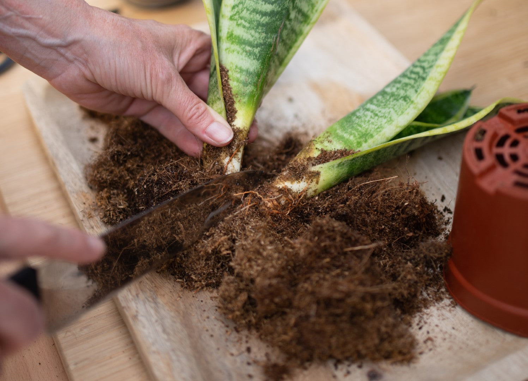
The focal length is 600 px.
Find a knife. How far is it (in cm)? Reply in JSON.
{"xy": [127, 245], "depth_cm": 39.5}
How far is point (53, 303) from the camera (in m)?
0.359
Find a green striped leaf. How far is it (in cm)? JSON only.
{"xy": [391, 150], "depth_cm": 43.8}
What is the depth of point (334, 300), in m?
0.348
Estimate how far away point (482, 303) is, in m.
0.375
